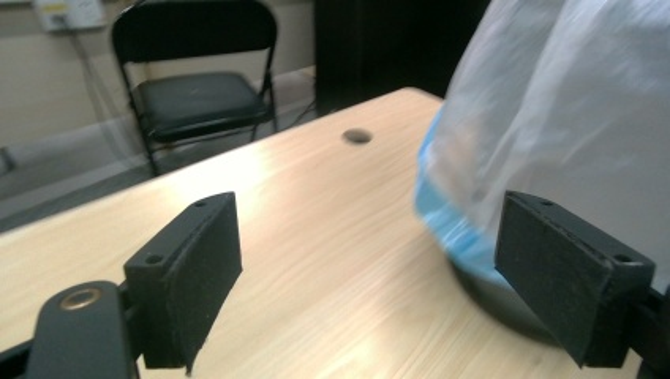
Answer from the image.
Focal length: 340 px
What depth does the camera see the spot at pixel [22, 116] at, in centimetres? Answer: 125.2 cm
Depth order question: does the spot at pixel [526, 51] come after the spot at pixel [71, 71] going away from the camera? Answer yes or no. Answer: no
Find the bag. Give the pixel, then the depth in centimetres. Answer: [569, 101], 17.9 cm
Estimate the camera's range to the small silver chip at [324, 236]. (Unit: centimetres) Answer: I'd need a view that shows the small silver chip, and this one doesn't.
